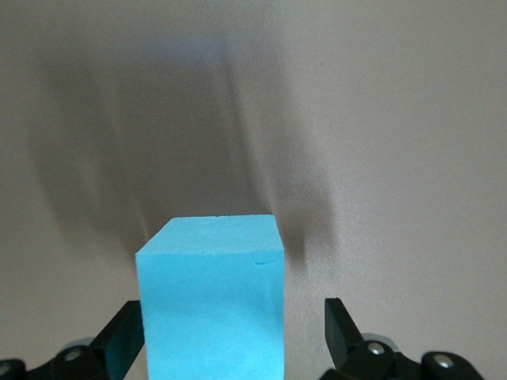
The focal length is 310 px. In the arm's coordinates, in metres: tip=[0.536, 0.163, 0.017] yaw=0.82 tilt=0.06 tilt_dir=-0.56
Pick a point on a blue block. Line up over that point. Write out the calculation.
Blue block: at (210, 271)
Spot straight below the gripper: (235, 302)
Offset right in the picture ≈ -0.006 m
Offset up in the picture ≈ 0.037 m
Picture right, in the arm's axes = (cos(yaw), sin(yaw)) = (cos(0.82), sin(0.82)) = (0.682, 0.731)
Picture up, in the arm's axes = (-sin(yaw), cos(yaw)) = (-0.731, 0.682)
Move = offset right × picture right + offset up × picture up = -0.006 × (0.682, 0.731) + 0.037 × (-0.731, 0.682) = (-0.031, 0.021) m
Target = tip + move = (0.536, 0.163) + (-0.031, 0.021) = (0.505, 0.184) m
Length of the move = √((-0.031)² + 0.021²) = 0.037 m
Lined up before the move (within 0.02 m)? 0.037 ≥ 0.02, so no
